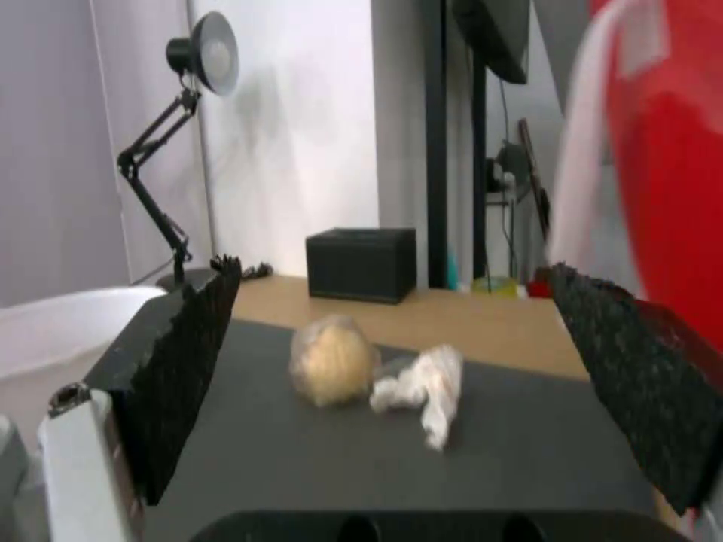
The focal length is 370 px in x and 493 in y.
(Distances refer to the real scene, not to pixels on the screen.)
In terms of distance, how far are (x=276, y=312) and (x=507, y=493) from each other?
0.505 m

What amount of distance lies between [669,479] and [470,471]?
25.4 cm

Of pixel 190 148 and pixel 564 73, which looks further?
pixel 564 73

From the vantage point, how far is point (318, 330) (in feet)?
1.399

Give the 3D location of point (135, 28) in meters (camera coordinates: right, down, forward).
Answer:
(-0.662, -0.533, 1.066)

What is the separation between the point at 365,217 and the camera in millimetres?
832

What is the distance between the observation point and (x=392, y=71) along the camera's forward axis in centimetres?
83.2

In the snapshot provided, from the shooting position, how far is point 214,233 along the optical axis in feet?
3.641

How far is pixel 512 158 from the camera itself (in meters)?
2.363

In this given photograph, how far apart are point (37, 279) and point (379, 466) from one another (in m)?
1.185

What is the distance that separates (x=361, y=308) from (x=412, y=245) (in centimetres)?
14.9

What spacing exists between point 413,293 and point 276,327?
0.275 m

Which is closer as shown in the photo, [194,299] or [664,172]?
[194,299]

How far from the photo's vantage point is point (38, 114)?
1.027 m

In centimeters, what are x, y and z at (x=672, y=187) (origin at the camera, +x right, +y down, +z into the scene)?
(11.9, -2.4, 14.0)

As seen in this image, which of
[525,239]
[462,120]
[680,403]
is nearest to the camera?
[680,403]

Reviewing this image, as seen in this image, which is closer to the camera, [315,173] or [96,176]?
[315,173]

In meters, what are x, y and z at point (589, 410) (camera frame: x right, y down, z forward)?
(0.235, 0.109, 0.377)

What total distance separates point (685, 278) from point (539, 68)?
2.964 m

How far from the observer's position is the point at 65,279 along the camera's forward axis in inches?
43.57

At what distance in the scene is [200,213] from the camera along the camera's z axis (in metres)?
1.071

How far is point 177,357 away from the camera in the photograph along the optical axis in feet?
0.277

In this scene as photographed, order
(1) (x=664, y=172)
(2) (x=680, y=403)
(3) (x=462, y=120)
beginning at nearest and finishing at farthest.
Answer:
(2) (x=680, y=403) < (1) (x=664, y=172) < (3) (x=462, y=120)
